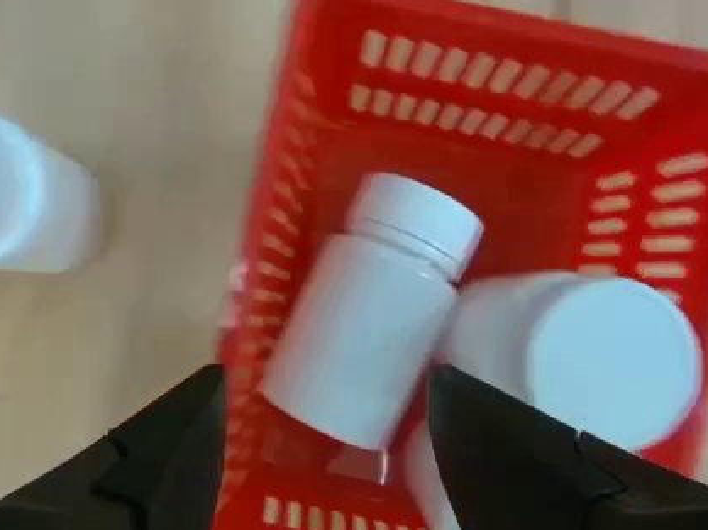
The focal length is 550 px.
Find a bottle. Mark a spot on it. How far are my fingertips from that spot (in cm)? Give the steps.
Where the fingertips would meet: pixel (340, 392), depth ≈ 10.9 cm
Bottle: pixel (378, 295), depth ≈ 14.5 cm
Forward = object depth - fingertip depth = 14.5 - 10.9 = 3.6 cm
Right of the fingertips ≈ 1.4 cm
Down from the fingertips ≈ -1.9 cm
Straight-line distance = √(forward² + right² + down²) = √(3.6² + 1.4² + (-1.9)²) = 4.3 cm
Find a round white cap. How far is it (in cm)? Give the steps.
Pixel: (419, 217)
Edge pixels: (359, 192), (473, 249)
Size in the image = √((473 - 359)² + (249 - 192)²) = 127 px
True size ≈ 3.4 cm
Depth = focal length · true size / size in the image = 550 · 3.4 / 127 = 14.7 cm
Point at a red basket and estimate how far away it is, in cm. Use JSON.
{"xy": [588, 131], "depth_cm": 16.1}
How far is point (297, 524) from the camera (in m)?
0.154
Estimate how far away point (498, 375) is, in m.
0.121
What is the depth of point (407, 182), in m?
0.145
